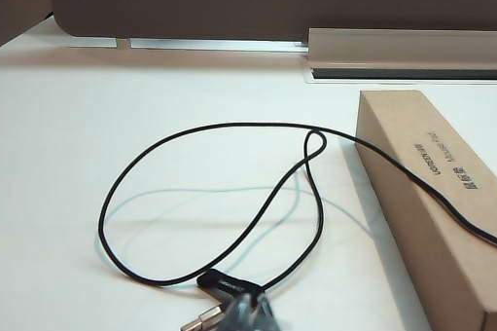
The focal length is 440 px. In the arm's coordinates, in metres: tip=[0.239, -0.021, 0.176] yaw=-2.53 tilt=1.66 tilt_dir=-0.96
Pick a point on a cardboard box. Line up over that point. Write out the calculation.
Cardboard box: pixel (473, 267)
Going straight down, the gripper lands: below the picture
Offset right in the picture ≈ 0.106 m
Offset up in the picture ≈ 0.121 m
Picture right, in the arm's axes = (cos(yaw), sin(yaw)) = (cos(-2.53), sin(-2.53)) = (-0.819, -0.574)
Picture up, in the arm's axes = (-sin(yaw), cos(yaw)) = (0.574, -0.819)
Move = offset right × picture right + offset up × picture up = 0.106 × (-0.819, -0.574) + 0.121 × (0.574, -0.819) = (-0.017, -0.160) m
Target = tip + move = (0.239, -0.021) + (-0.017, -0.160) = (0.222, -0.181) m
Length of the move = √((-0.017)² + (-0.160)²) = 0.161 m
Lined up to begin with (within 0.02 m)? 0.161 ≥ 0.02, so no
